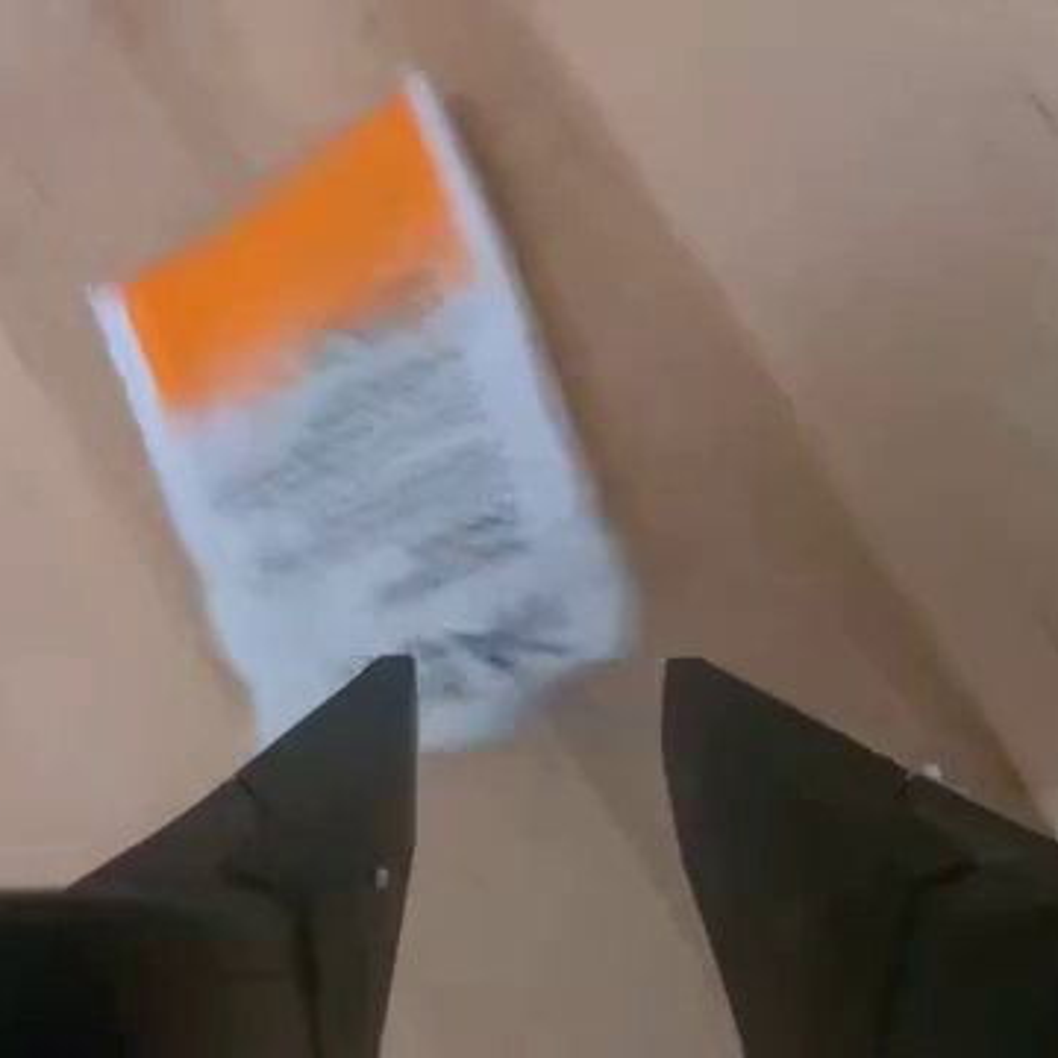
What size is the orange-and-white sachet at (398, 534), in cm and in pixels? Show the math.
Actual span: about 8.3 cm
Edge pixels: (263, 196), (481, 742)
Span in pixels = sqrt((481 - 263)^2 + (742 - 196)^2) = 588 px
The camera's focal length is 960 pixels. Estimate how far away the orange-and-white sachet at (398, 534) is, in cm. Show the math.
Distance from the camera = focal length * actual span / span in pixels = 960 * 8.3 / 588 = 13.6 cm
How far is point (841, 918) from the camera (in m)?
0.068
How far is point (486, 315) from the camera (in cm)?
12.3
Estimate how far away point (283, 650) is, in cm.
14.7
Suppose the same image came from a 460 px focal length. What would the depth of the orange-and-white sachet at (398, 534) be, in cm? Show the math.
Distance from the camera = focal length * actual span / span in pixels = 460 * 8.3 / 588 = 6.5 cm
